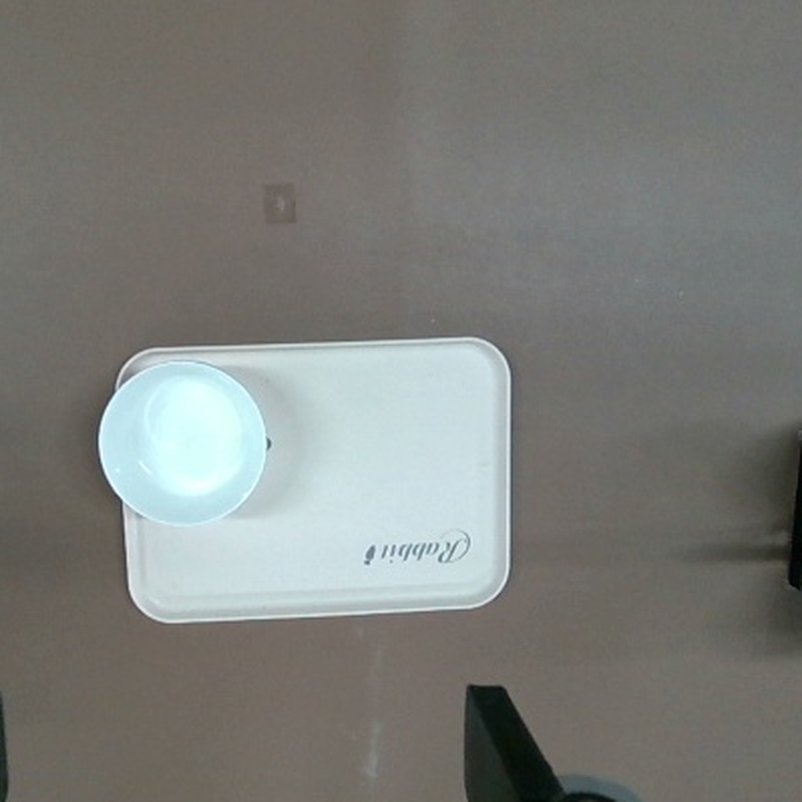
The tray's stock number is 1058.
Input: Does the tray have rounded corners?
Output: Yes, it does.
Input: Are the gripper and the bowl at <179, 447> aligned to within 30 mm?
Output: Nope
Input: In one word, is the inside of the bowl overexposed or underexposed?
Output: Overexposed
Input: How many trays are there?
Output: One tray.
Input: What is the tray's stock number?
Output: 1058
